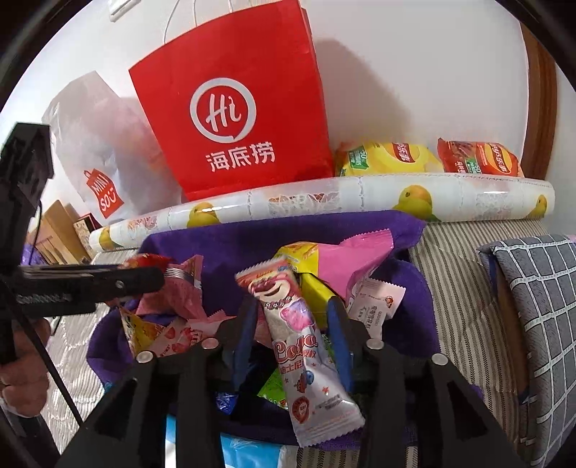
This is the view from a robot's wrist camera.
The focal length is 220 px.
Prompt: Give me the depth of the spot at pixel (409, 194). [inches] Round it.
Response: 8

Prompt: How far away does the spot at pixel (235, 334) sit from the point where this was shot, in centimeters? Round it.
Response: 8

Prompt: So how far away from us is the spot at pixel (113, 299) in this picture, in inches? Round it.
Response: 4

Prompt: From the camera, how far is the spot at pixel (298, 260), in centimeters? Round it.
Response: 16

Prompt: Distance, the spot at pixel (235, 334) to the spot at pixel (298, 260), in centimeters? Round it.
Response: 9

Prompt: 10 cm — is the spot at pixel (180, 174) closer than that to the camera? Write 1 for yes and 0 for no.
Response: 0

